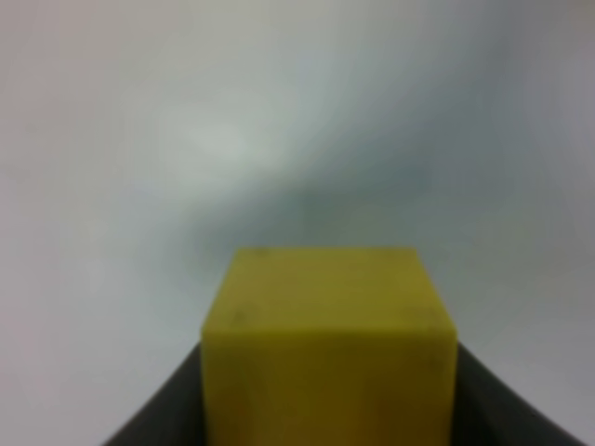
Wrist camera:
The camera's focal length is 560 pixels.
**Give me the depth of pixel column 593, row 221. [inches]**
6.4

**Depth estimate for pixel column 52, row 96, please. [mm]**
165

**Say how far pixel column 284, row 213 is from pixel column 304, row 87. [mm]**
37

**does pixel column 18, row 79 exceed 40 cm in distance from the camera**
No

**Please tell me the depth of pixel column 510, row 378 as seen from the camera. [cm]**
17.5

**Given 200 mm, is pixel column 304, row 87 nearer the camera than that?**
Yes

